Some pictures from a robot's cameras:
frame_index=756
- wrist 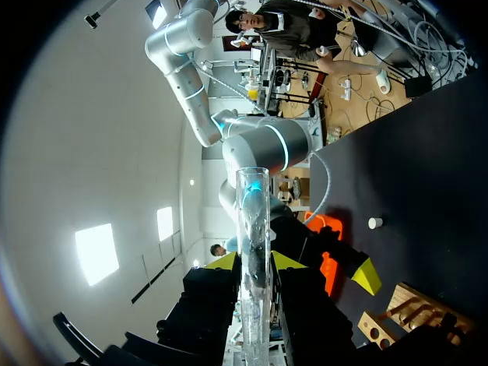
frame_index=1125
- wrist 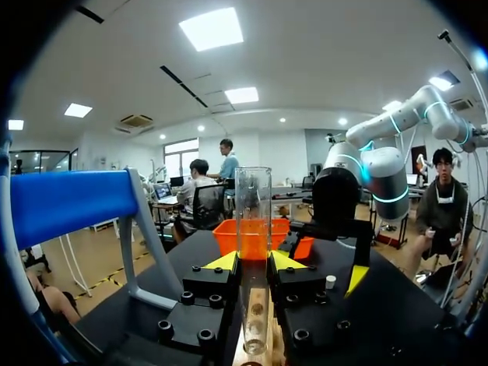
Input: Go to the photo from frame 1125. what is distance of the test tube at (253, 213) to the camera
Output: Maybe 0.09m.
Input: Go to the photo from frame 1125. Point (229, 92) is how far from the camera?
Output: The camera is 2.82m from point (229, 92).
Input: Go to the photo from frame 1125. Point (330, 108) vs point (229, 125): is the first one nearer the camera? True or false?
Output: true
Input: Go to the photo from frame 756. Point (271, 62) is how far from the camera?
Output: Estimated at 1.75m.
